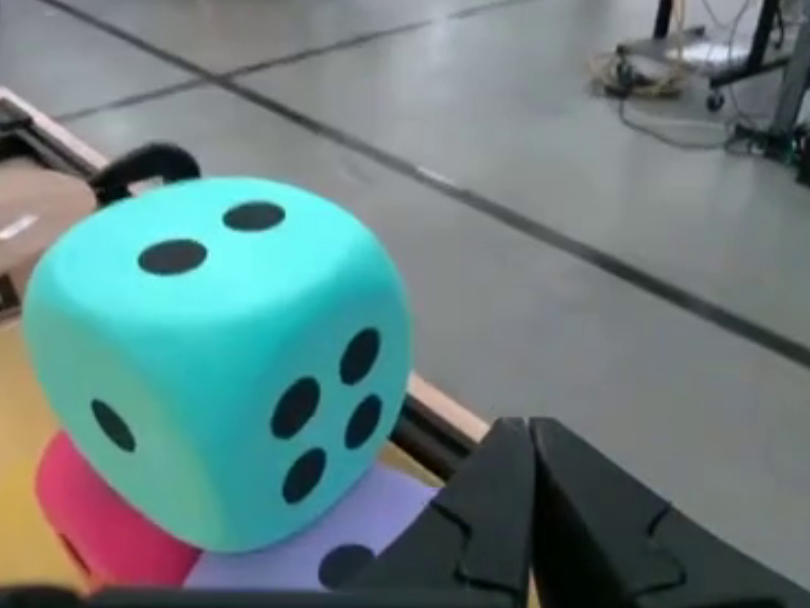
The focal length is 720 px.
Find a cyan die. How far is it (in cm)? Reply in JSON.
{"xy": [218, 319], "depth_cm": 16.6}
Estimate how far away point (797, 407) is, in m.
1.61
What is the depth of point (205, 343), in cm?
16.4
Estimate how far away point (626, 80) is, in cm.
311.7
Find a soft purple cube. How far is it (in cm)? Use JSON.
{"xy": [315, 560], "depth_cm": 20.5}
